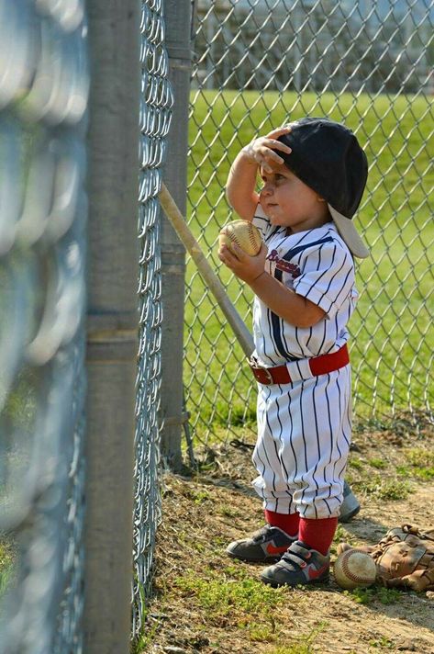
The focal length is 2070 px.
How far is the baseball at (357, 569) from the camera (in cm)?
664.5
